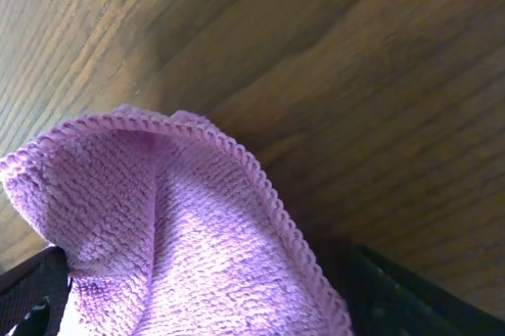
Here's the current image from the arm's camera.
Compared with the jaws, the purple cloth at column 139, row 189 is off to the left.
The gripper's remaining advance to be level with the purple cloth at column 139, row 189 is 0.02 m.
